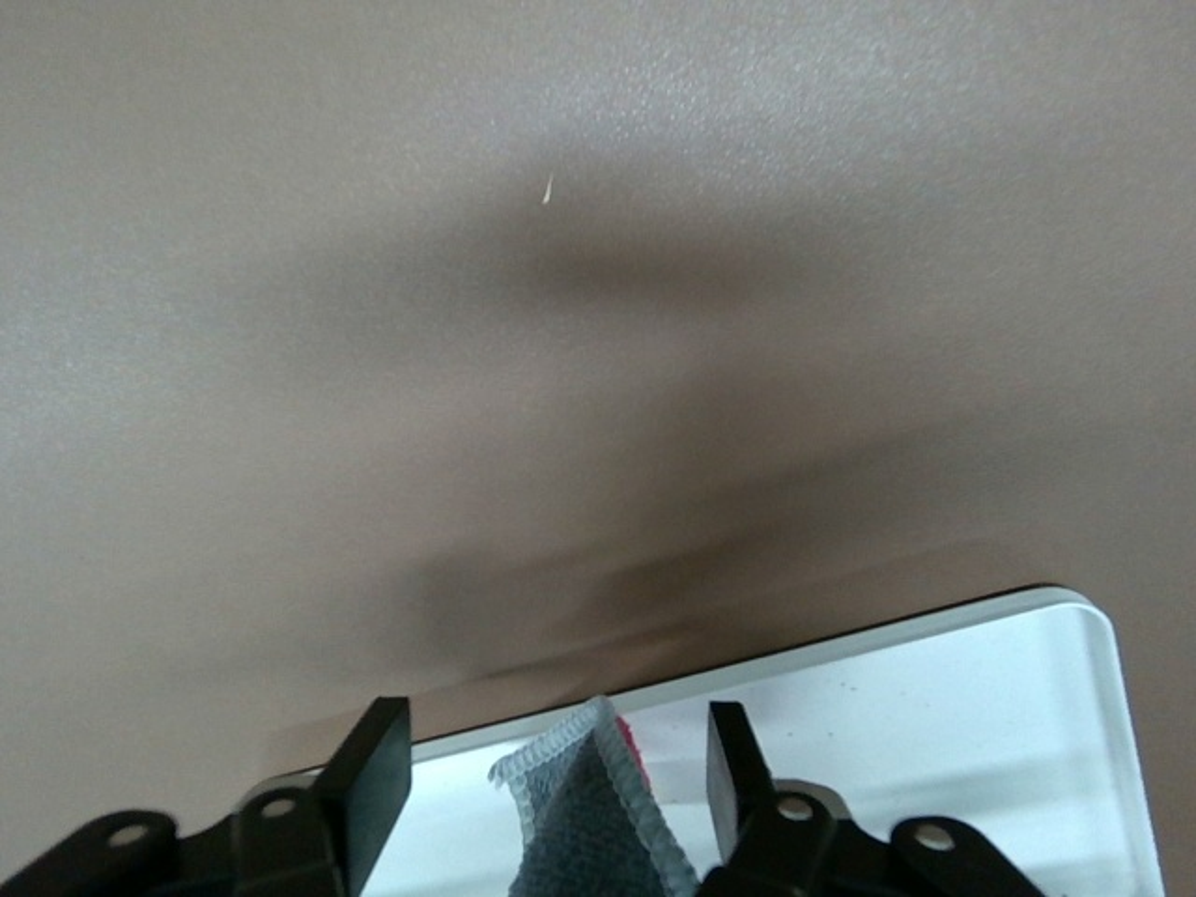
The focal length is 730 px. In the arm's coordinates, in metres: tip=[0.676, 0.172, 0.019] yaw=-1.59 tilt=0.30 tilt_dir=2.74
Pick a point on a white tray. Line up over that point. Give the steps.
White tray: at (972, 699)
Where the gripper would land: (575, 658)
Offset right in the picture ≈ 0.099 m
Offset up in the picture ≈ -0.003 m
Picture right, in the arm's axes = (cos(yaw), sin(yaw)) = (cos(-1.59), sin(-1.59)) = (-0.019, -1.000)
Picture up, in the arm's axes = (-sin(yaw), cos(yaw)) = (1.000, -0.019)
Move = offset right * picture right + offset up * picture up = 0.099 * (-0.019, -1.000) + (-0.003) * (1.000, -0.019) = (-0.005, -0.099) m
Target = tip + move = (0.676, 0.172) + (-0.005, -0.099) = (0.671, 0.073) m
Length of the move = sqrt((-0.005)^2 + (-0.099)^2) = 0.099 m
Lined up before the move (within 0.02 m)? 0.099 >= 0.02, so no
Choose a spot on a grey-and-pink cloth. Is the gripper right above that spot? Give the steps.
Grey-and-pink cloth: at (587, 823)
Where the gripper would land: (575, 658)
Offset right in the picture ≈ 0.010 m
Offset up in the picture ≈ -0.003 m
Picture right, in the arm's axes = (cos(yaw), sin(yaw)) = (cos(-1.59), sin(-1.59)) = (-0.019, -1.000)
Picture up, in the arm's axes = (-sin(yaw), cos(yaw)) = (1.000, -0.019)
Move = offset right * picture right + offset up * picture up = 0.010 * (-0.019, -1.000) + (-0.003) * (1.000, -0.019) = (-0.003, -0.010) m
Target = tip + move = (0.676, 0.172) + (-0.003, -0.010) = (0.673, 0.162) m
Length of the move = sqrt((-0.003)^2 + (-0.010)^2) = 0.010 m
Lined up (within 0.02 m)? 0.010 < 0.02, so yes
